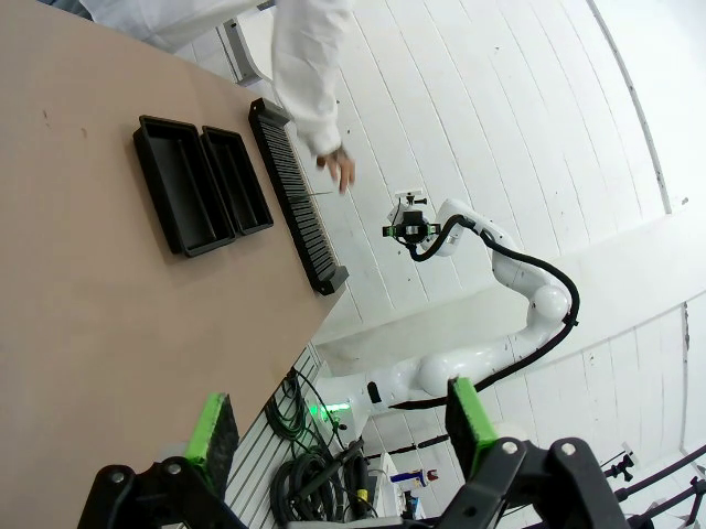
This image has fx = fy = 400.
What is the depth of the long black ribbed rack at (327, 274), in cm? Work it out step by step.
Actual size ≈ 47.2 cm
Opposite edges: (259, 99), (334, 291)
Size in pixels = √((334 − 259)² + (291 − 99)²) = 206 px
Distance = focal length × actual size ÷ size in pixels = 400 × 47.2 ÷ 206 = 91.7 cm
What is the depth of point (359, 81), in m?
1.954
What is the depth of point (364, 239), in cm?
210.2
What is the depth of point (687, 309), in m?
1.784
